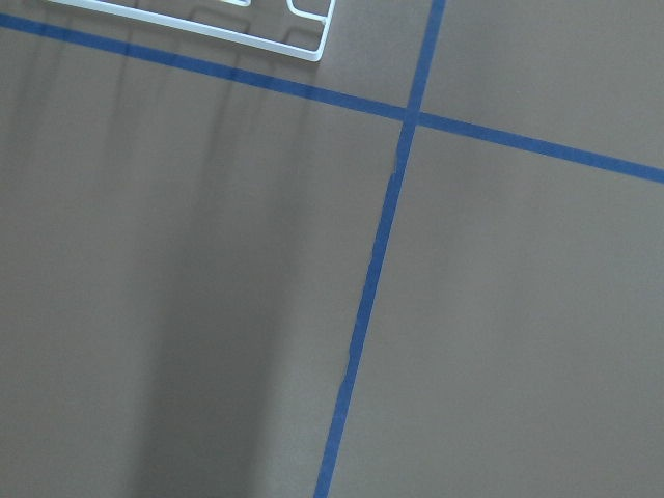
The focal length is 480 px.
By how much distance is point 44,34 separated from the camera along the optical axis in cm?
35.7

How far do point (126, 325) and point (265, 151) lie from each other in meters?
0.163

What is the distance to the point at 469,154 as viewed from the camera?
1.167ft

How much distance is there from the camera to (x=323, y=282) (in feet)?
1.159

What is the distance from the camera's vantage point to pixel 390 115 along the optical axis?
356 millimetres

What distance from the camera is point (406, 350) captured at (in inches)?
13.87

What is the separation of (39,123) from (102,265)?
115 millimetres

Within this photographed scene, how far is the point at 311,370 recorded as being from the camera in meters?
0.352

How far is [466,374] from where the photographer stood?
35.2 centimetres

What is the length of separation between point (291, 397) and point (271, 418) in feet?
0.068

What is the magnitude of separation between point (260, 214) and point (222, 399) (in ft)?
0.456

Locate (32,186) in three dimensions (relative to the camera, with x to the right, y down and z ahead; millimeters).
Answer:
(-222, -45, 354)

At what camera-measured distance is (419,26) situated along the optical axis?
0.357m

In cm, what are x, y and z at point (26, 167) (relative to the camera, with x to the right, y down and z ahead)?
(-22.7, -5.9, 35.5)

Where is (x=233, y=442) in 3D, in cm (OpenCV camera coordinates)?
(-7.3, 14.3, 35.1)

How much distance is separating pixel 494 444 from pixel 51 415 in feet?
1.067

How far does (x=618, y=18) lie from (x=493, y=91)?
0.111 m

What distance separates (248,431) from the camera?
35.1cm
